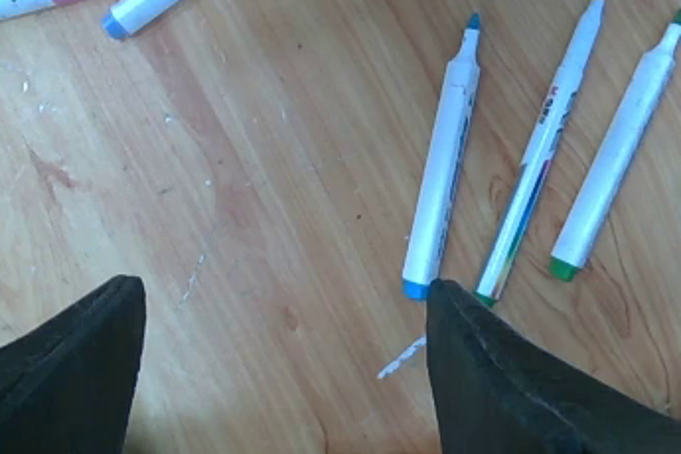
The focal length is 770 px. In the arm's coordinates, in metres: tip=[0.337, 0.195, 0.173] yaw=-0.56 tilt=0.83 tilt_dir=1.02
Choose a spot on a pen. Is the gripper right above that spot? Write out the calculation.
Pen: at (652, 74)
Spot straight below the gripper: (303, 233)
Offset right in the image: about 0.131 m
Offset up in the image: about 0.062 m
Image right, in the arm's axes = (cos(yaw), sin(yaw)) = (cos(-0.56), sin(-0.56)) = (0.847, -0.531)
Image up, in the arm's axes = (-sin(yaw), cos(yaw)) = (0.531, 0.847)
Move = offset right * image right + offset up * image up = 0.131 * (0.847, -0.531) + 0.062 * (0.531, 0.847) = (0.144, -0.017) m
Goal = tip + move = (0.337, 0.195) + (0.144, -0.017) = (0.481, 0.178) m
Length of the move = sqrt(0.144^2 + (-0.017)^2) = 0.145 m
Lined up (within 0.02 m)? 0.145 >= 0.02, so no
